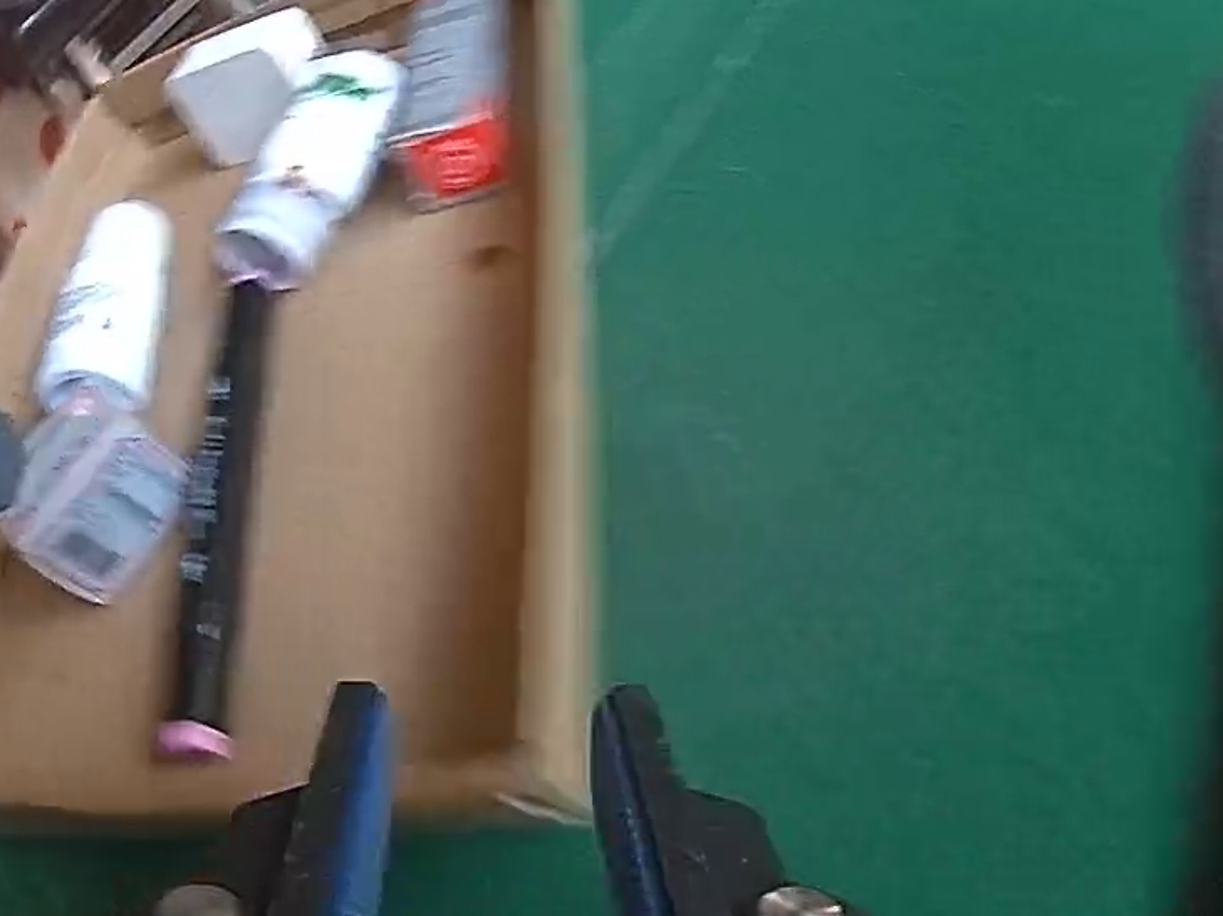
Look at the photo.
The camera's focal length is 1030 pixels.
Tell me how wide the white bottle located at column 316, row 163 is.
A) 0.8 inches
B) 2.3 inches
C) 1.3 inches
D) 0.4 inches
C) 1.3 inches
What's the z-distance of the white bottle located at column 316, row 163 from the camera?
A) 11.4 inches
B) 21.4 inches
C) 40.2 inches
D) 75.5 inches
A) 11.4 inches
